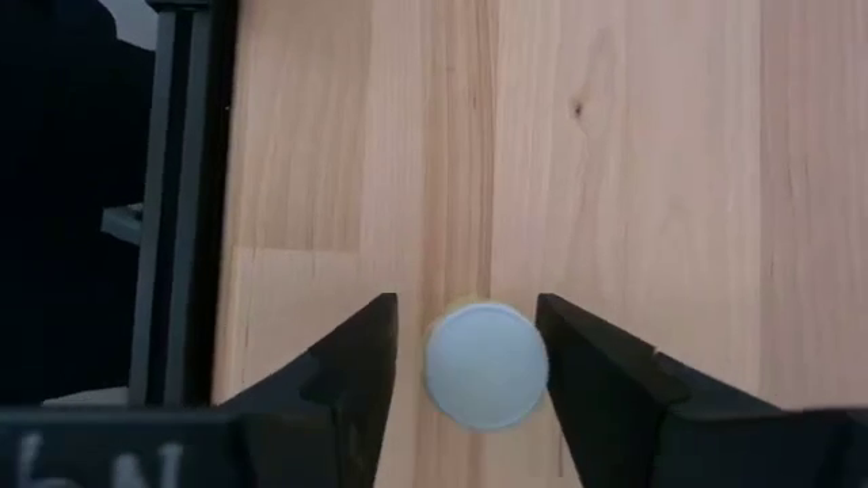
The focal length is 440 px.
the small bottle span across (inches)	1.0
